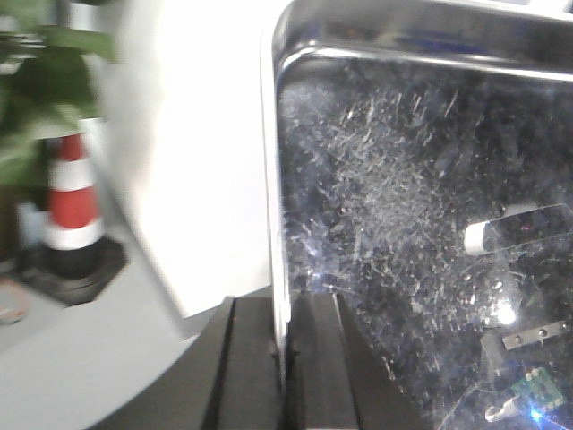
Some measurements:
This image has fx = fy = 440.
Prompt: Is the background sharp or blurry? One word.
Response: Blurry

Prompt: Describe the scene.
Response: A shiny dark container with a scuffed, speckled surface fills the right side, with a few small items in it, including a clear tube-like object with a white end. Dark gripper fingers reach up from the bottom edge. In the blurry background on the left are a red and white striped cone, green leaves and a large white surface.

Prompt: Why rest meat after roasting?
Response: Resting lets the juices settle back through the meat so less is lost when it is cut.

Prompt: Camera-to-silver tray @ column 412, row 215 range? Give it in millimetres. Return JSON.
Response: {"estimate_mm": 185}

